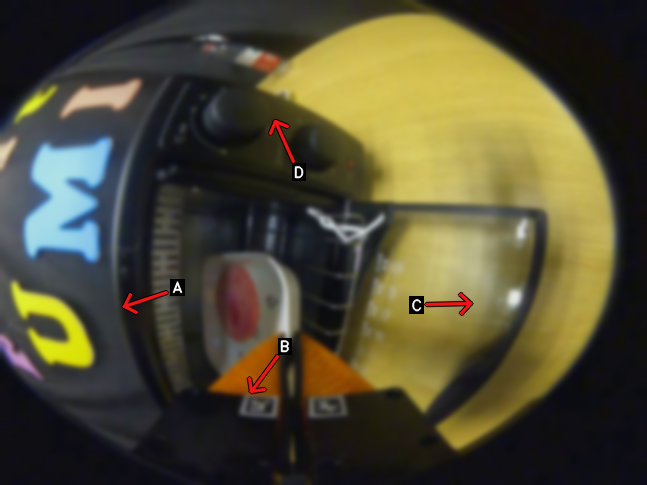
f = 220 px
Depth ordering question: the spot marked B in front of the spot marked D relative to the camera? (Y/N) Y
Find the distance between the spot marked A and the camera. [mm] 69 millimetres
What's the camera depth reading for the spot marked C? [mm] 134 millimetres
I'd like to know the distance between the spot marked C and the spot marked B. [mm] 157 millimetres
